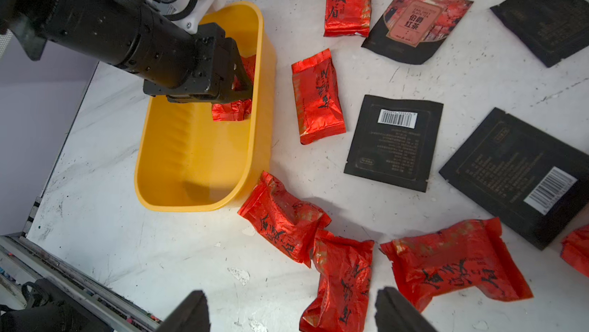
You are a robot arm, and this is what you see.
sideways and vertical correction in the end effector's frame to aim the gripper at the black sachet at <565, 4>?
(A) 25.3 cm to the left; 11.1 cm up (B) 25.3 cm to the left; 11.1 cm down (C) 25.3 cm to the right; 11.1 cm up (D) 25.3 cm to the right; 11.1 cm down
(C) 25.3 cm to the right; 11.1 cm up
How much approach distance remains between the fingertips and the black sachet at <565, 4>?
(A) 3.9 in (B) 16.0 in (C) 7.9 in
(C) 7.9 in
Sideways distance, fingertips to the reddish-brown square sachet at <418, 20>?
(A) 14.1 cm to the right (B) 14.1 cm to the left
(A) 14.1 cm to the right
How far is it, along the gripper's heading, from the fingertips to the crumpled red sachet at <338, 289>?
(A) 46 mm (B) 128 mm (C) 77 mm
(C) 77 mm
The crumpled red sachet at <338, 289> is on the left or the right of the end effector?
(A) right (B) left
(A) right
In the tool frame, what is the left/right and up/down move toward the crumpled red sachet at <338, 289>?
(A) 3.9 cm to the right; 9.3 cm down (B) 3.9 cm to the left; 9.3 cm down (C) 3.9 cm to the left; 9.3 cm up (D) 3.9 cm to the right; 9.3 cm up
(A) 3.9 cm to the right; 9.3 cm down
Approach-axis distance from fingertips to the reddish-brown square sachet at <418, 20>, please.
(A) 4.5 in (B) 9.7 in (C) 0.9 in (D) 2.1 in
(B) 9.7 in
